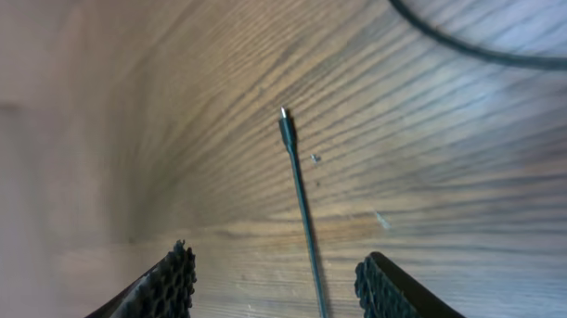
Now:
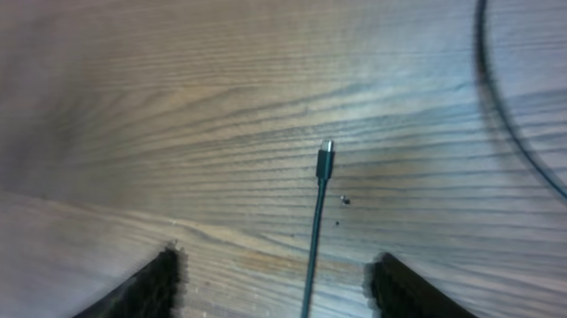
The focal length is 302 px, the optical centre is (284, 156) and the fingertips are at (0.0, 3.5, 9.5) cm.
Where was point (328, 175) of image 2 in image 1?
[293, 140]
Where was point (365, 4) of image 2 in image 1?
out of view
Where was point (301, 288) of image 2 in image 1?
[309, 261]
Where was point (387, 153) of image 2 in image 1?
[333, 97]
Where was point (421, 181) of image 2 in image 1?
[371, 110]
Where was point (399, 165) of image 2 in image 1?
[347, 104]
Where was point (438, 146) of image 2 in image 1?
[372, 68]
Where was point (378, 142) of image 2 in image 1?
[322, 90]
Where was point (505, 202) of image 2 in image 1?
[459, 95]
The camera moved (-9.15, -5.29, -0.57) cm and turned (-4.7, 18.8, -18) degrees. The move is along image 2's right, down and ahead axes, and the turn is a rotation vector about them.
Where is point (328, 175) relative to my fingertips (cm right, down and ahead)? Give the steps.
In image 1: (293, 140)
Lens distortion: small
Corrected for the turn = (293, 140) rotated by (4.7, -18.8, 18) degrees = (201, 102)
Disparity in x = 201 - 328 = -127 px
Pixels from centre = 201 - 284 = -83 px
Depth = (focal length × move right - pixels from centre × move ahead) / disparity = (302 × (-9.15) - (-83) × (-0.57)) / (-127) = (-2763.3 - 47.31) / (-127) = -2810.61 / (-127) = 22.1 cm
Right of the camera = (x - centre x) × depth / focal length = (328 - 284) × 22.1 / 302 = 3.2 cm
Down from the camera = (y - centre y) × depth / focal length = (175 - 156) × 22.1 / 302 = 1.4 cm
From the fingertips = (right, down, depth) - fingertips = (3.2, 1.4, 22.1) - (0.0, 3.5, 9.5) = (3.2, -2.1, 12.6) cm
Is that point where the fingertips would close? no
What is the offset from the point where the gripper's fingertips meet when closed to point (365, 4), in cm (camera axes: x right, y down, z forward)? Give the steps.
In image 1: out of view, so can't triangulate
Estimated depth ≈ 21.0 cm
Right of the camera = (x - centre x) × depth / focal length = (365 - 284) × 21.0 / 302 = 5.6 cm
Down from the camera = (y - centre y) × depth / focal length = (4 - 156) × 21.0 / 302 = -10.6 cm
From the fingertips = (right, down, depth) - fingertips = (5.6, -10.6, 21.0) - (0.0, 3.5, 9.5) = (5.6, -14.1, 11.5) cm
Is that point where the fingertips would close? no
